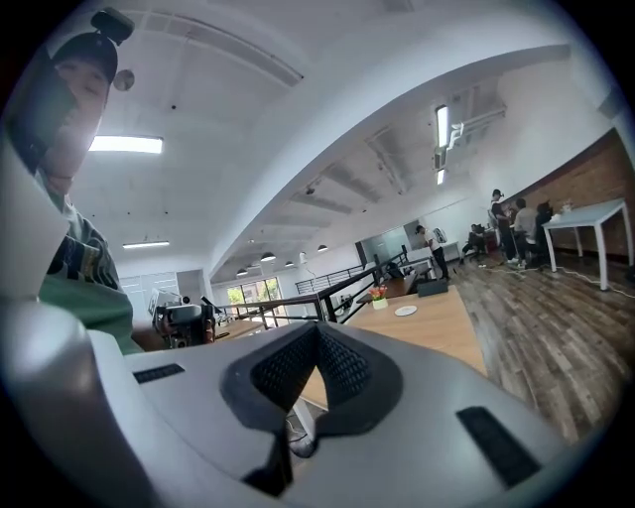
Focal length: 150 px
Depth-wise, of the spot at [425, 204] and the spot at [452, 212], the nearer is the spot at [452, 212].
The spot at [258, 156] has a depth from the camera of 1.9 meters.
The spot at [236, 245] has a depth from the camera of 2.8 meters.
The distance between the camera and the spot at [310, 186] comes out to 3.1 meters.
